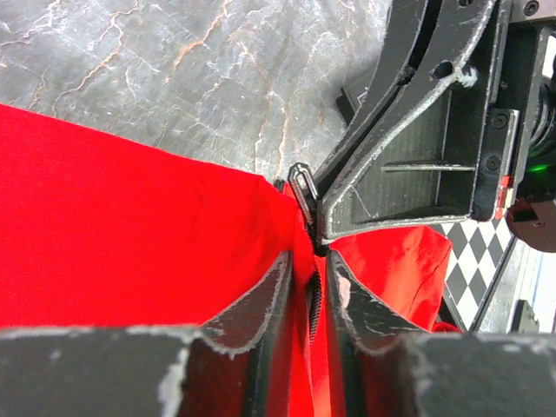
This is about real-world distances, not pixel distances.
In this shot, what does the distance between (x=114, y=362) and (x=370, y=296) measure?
7.2 cm

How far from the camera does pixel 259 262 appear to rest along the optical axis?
0.849ft

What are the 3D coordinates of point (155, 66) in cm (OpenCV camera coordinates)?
(-7.7, -9.0, 24.7)

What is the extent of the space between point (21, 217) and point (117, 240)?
45 millimetres

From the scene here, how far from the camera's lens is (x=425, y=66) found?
0.488 feet

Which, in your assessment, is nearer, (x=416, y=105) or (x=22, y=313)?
(x=416, y=105)

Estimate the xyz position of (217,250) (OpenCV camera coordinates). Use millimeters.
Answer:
(-38, 27, 249)

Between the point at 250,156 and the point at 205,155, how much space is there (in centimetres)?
3.6

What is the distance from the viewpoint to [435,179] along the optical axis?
16.8cm

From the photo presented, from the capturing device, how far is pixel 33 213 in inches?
7.71

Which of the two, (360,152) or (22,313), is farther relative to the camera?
(22,313)

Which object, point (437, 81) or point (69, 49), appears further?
point (69, 49)

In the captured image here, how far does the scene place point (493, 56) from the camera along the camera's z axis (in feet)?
0.480

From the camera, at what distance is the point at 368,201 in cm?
14.2

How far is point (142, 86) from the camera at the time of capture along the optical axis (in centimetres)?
24.0

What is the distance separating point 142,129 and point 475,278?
1.270 ft

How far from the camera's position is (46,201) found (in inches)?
7.86

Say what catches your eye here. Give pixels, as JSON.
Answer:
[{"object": "zipper tape", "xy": [313, 300]}]
